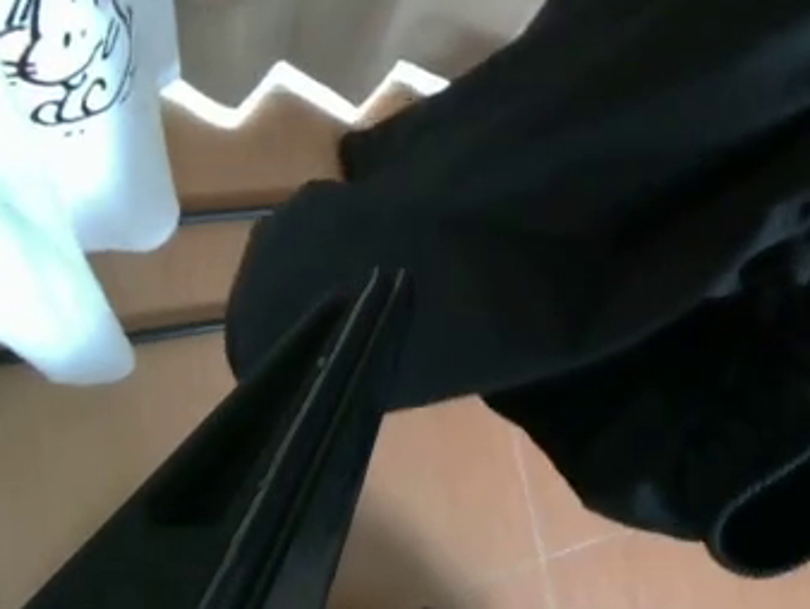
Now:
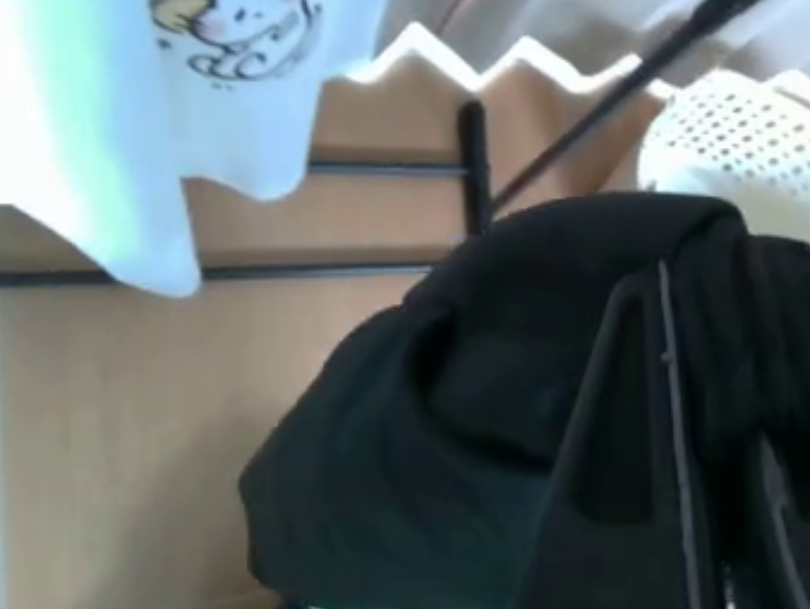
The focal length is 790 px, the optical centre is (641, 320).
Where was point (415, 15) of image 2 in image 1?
[279, 53]
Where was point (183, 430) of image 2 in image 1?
[69, 523]
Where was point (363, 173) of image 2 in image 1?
[240, 221]
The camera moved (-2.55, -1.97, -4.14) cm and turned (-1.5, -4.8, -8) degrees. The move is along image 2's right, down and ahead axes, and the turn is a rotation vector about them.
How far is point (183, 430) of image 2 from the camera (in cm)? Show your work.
In image 1: (69, 523)
Lens distortion: too large to triangulate
Estimated depth ≈ 106.3 cm
